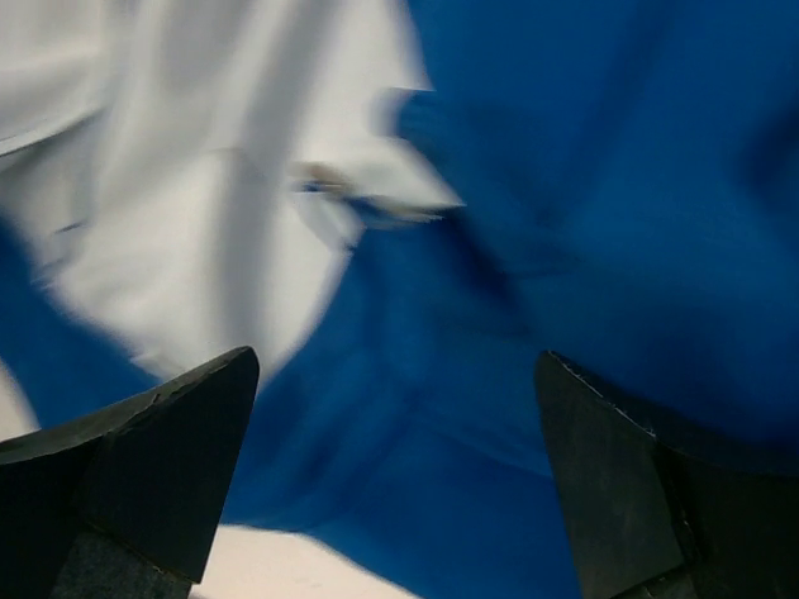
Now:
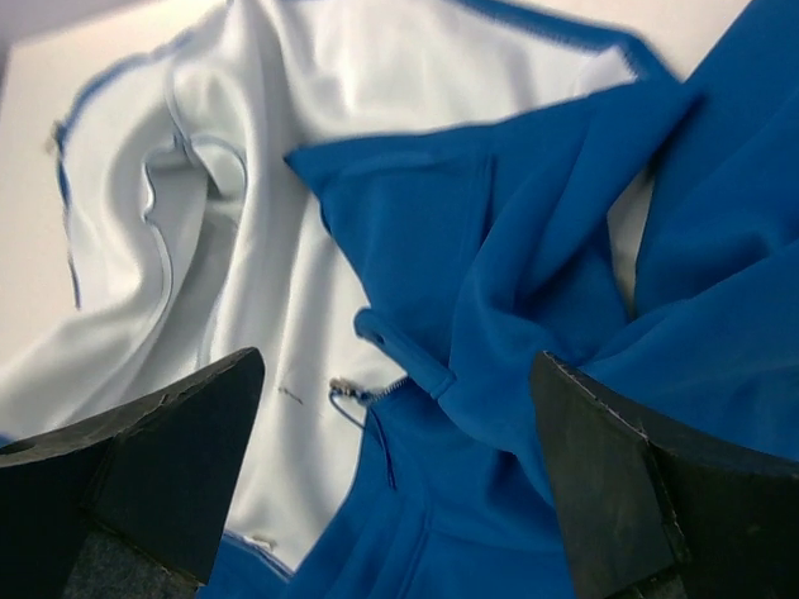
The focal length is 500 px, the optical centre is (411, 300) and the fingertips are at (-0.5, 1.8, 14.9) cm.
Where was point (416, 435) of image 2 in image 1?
[435, 290]
